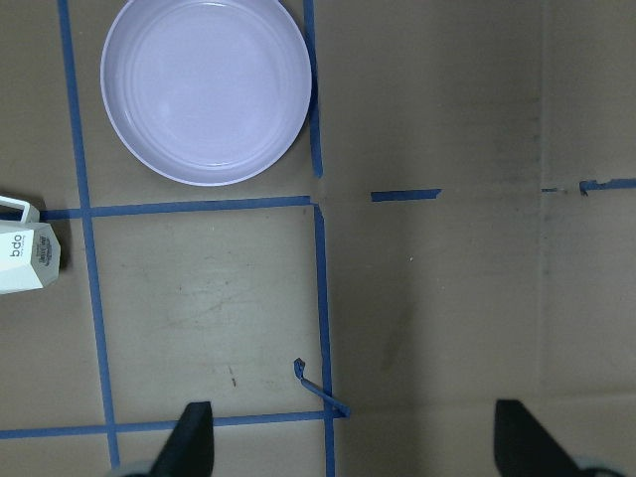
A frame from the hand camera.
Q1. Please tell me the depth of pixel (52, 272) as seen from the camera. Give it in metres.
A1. 0.448 m.

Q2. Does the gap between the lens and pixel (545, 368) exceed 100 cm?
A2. no

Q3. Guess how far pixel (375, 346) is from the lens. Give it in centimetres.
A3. I'd estimate 50.6 cm.

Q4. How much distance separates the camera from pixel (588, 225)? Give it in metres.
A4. Pixel (588, 225) sits about 0.498 m away.

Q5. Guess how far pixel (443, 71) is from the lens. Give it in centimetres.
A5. About 46.9 cm from the camera.

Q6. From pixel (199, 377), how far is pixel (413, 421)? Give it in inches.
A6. That's roughly 9.7 in.

